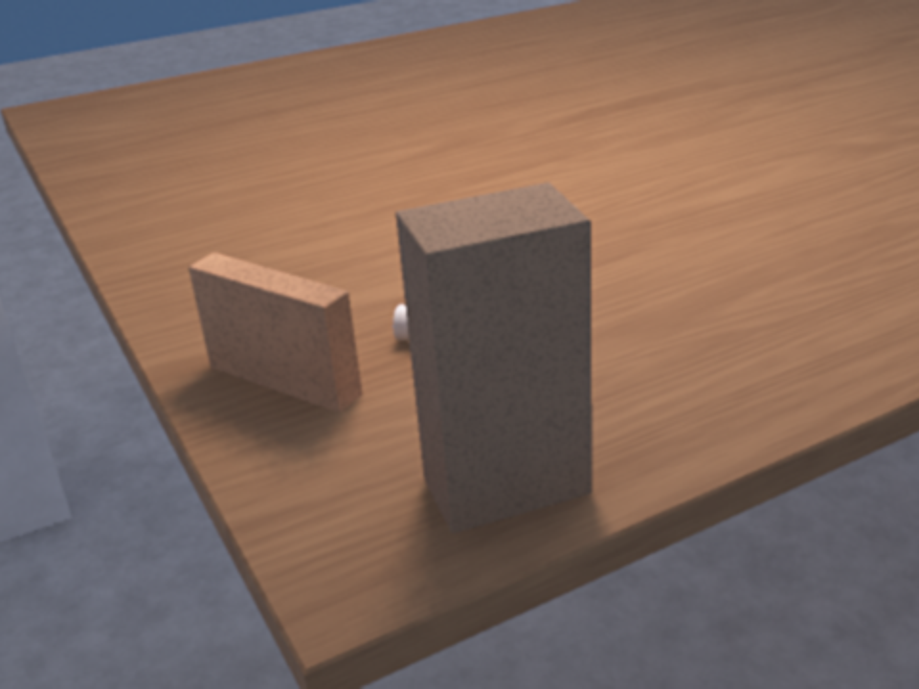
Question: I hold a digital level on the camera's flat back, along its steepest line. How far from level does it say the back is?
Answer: 59°

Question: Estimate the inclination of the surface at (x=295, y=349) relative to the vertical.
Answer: 0°

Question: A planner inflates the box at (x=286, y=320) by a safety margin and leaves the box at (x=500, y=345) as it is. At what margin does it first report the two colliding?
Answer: 9.6 centimetres

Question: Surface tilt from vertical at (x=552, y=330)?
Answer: 0°

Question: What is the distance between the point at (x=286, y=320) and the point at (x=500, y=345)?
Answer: 20.4 centimetres

